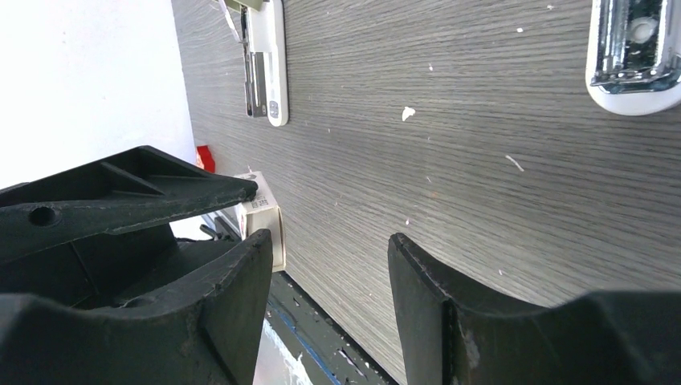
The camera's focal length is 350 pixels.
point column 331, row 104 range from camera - 25 centimeters
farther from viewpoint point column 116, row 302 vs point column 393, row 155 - point column 393, row 155
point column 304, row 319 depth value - 38 centimeters
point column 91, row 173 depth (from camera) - 16 centimeters
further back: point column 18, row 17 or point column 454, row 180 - point column 18, row 17
